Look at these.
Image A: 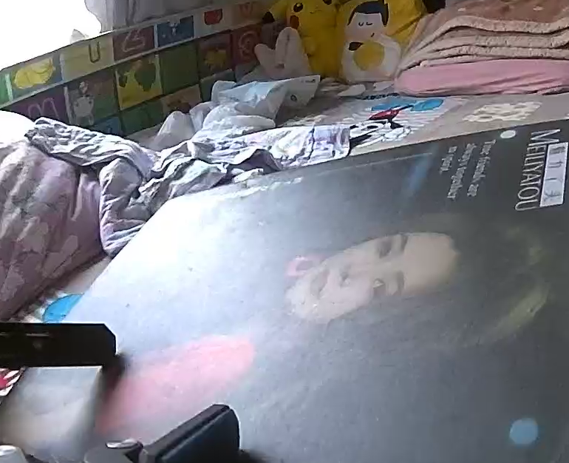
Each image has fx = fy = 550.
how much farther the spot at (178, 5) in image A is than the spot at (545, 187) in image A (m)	1.55
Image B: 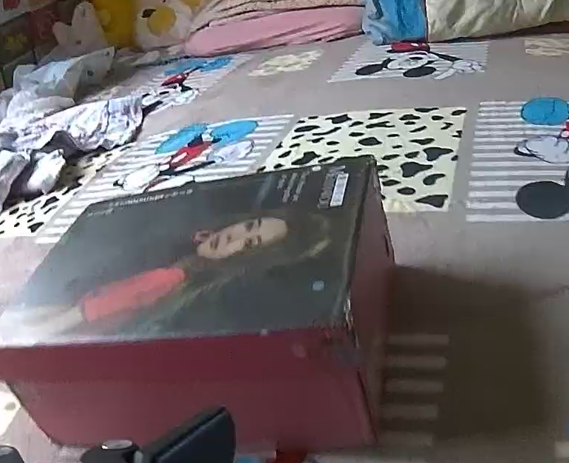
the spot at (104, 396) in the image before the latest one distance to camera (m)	0.19
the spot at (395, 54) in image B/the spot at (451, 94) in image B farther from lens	spot at (395, 54) in image B
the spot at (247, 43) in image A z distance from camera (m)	1.98
